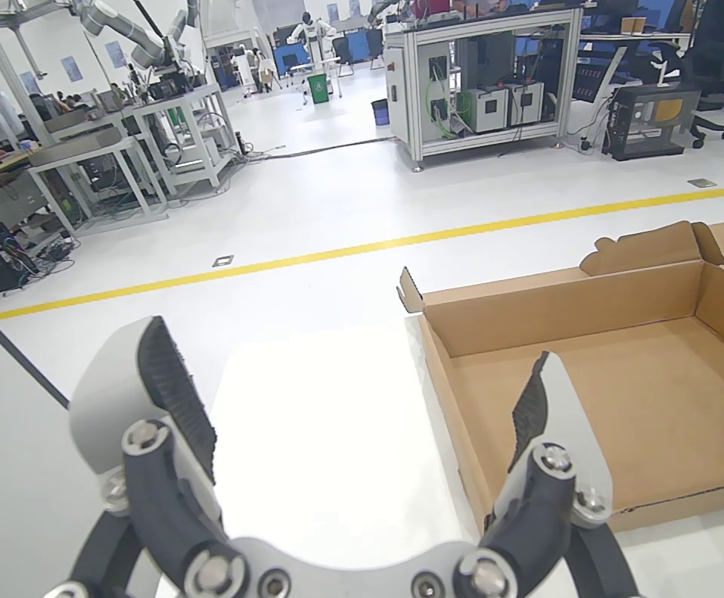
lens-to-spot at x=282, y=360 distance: 44.6cm
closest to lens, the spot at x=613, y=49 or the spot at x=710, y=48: The spot at x=710, y=48
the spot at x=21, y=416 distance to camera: 42.2cm
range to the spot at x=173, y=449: 7.5cm
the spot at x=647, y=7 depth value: 256.1cm
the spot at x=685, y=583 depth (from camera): 20.7cm
